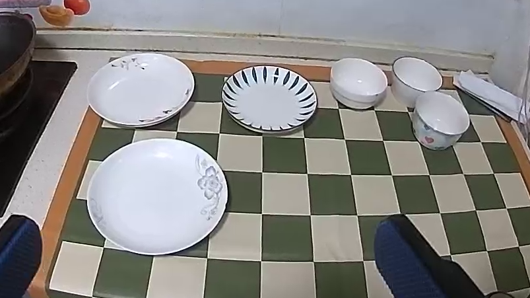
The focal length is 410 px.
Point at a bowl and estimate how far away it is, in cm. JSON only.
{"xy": [359, 82], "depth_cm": 74.0}
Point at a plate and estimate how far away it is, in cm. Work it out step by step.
Location: (157, 196)
Opposite edges: (87, 196), (226, 196)
Size in pixels = 226 - 87 = 139 px
Real size ≈ 20.8 cm
Distance = focal length · real size / size in pixels = 410 · 20.8 / 139 = 61.4 cm
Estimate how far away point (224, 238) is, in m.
0.547
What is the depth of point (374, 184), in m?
0.609
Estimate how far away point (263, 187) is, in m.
0.612
